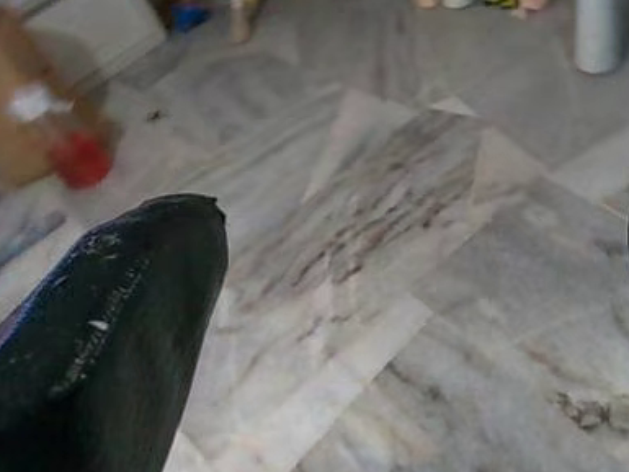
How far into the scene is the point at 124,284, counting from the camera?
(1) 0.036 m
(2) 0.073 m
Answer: 2
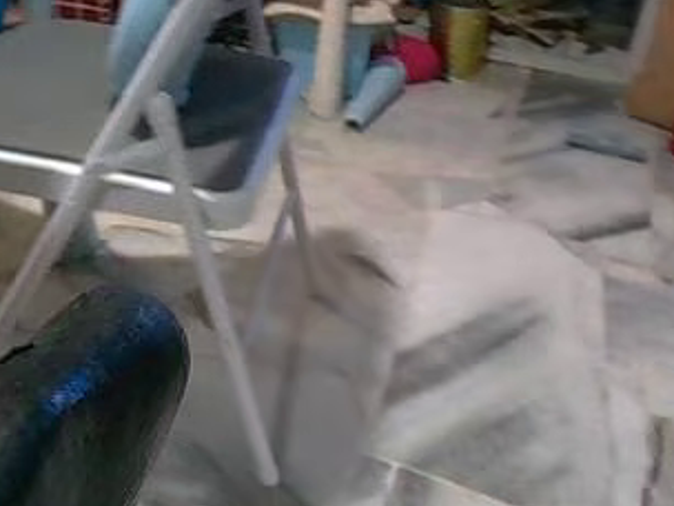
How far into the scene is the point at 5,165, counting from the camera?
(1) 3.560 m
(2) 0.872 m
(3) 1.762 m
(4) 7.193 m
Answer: 2
